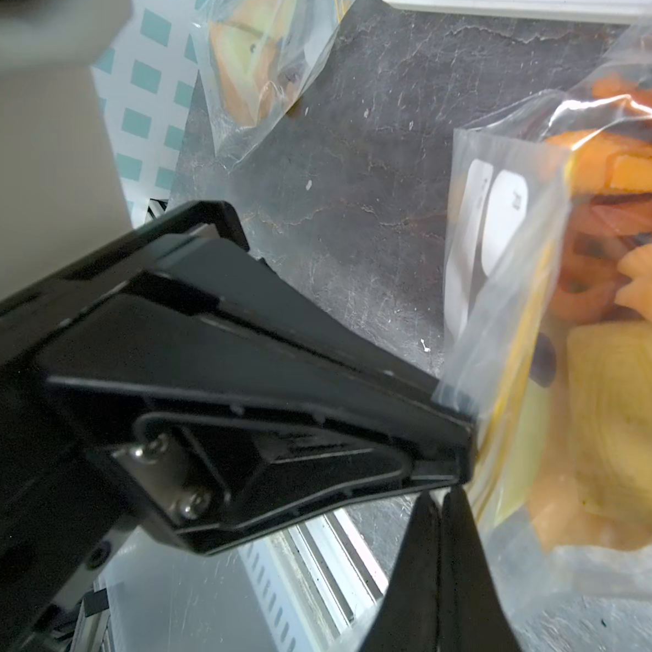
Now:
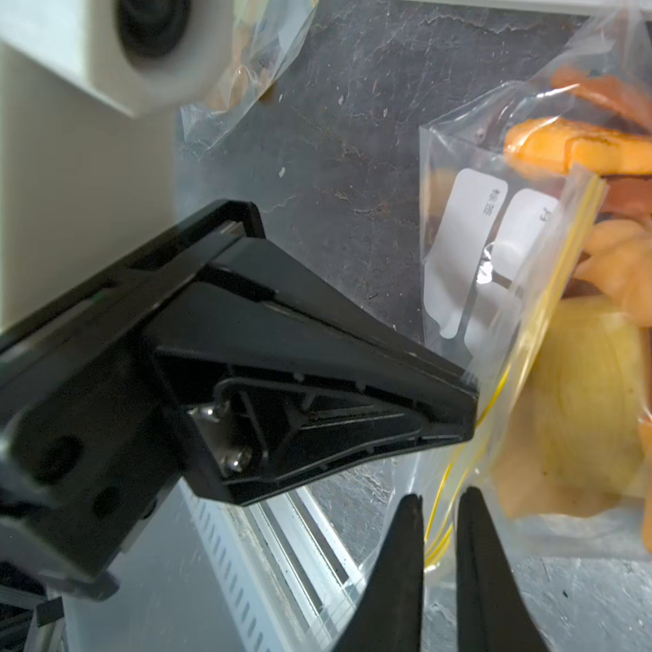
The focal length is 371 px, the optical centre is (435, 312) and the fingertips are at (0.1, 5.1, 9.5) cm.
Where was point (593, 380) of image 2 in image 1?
[635, 409]
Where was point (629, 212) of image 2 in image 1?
out of view
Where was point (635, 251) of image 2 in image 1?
out of view
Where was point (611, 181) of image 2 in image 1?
out of view
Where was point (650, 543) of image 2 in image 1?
out of view
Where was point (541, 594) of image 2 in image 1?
[577, 621]
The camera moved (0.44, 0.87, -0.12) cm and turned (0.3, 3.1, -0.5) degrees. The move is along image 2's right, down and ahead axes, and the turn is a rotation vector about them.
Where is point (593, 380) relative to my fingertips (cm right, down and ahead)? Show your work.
In image 1: (635, 409)
Lens distortion: small
With the camera's turn undone = (635, 409) rotated by (-0.3, -3.1, 0.5) degrees = (609, 410)
Disparity in y = 410 - 380 = 30 px
Pixels from centre = 410 - 312 = 98 px
Depth = (focal length · move down - pixels from centre · move ahead) / disparity = (371 · 0.87 - 98 · (-0.12)) / 30 = (322.77 - (-11.76)) / 30 = 334.53 / 30 = 11.2 cm
Right of the camera ≈ 4.8 cm
Down from the camera ≈ 1.9 cm
From the fingertips = (right, down, depth) - fingertips = (4.8, 1.9, 11.2) - (0.1, 5.1, 9.5) = (4.7, -3.2, 1.7) cm
If I closed now, would that point be between the fingertips? no
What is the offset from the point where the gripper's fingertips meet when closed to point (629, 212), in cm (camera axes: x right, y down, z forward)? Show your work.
In image 1: out of view, so can't triangulate
Depth by eye ≈ 11.4 cm
Right of the camera ≈ 6.0 cm
Down from the camera ≈ -2.9 cm
From the fingertips = (right, down, depth) - fingertips = (6.0, -2.9, 11.4) - (0.1, 5.1, 9.5) = (5.9, -8.0, 1.9) cm
If I closed now, would that point be between the fingertips? no
